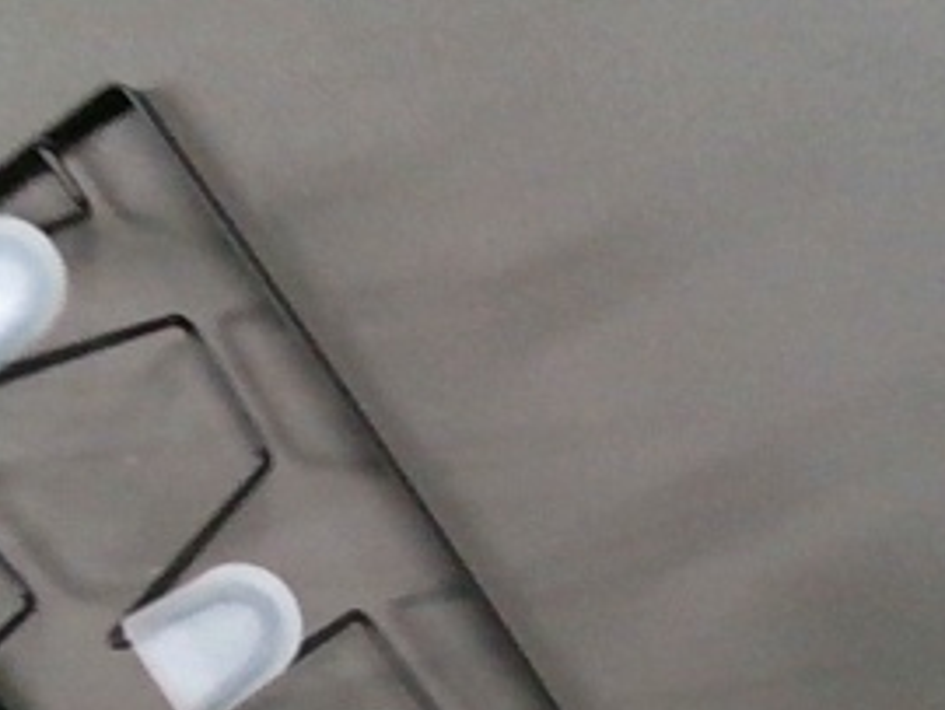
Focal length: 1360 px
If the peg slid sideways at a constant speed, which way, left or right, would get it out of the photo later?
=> Right
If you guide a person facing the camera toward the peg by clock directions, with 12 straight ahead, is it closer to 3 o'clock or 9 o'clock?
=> 3 o'clock
